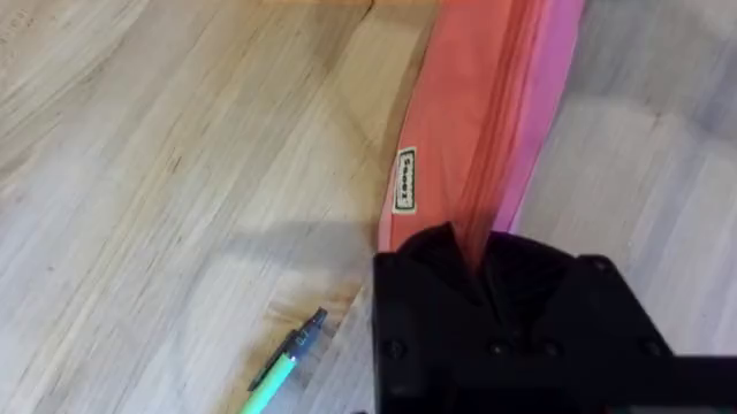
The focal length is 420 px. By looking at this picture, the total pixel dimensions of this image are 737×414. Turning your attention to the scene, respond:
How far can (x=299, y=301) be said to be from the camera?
0.865 ft

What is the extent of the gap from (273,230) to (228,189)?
41mm

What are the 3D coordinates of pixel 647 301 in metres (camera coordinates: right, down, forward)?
(0.180, 0.057, 0.267)

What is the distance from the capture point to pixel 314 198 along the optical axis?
0.28 m

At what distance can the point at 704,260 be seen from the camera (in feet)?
0.89

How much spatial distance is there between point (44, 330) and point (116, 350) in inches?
1.87

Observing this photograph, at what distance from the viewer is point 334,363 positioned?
0.845 ft

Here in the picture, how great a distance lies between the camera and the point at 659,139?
0.28m

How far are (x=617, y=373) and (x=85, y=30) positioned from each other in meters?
0.36

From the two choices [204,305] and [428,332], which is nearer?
[428,332]

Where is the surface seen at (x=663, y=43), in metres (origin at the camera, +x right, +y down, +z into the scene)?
(0.211, -0.119, 0.296)

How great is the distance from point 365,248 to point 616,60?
22.0 cm

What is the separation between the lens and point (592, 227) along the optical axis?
0.27 metres

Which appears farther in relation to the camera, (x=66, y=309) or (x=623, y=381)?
(x=66, y=309)

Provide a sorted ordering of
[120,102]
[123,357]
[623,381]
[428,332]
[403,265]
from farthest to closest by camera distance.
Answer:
[120,102], [123,357], [403,265], [428,332], [623,381]

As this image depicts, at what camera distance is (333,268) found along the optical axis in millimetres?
267

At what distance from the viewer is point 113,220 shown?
0.27 m

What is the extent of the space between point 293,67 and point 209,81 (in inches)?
2.30

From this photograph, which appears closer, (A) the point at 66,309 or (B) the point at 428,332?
(B) the point at 428,332

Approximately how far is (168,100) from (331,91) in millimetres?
111

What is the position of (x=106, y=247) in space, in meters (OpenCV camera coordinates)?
(-0.166, 0.023, 0.269)

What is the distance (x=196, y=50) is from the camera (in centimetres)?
29.2

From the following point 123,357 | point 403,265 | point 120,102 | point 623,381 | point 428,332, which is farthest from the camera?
point 120,102
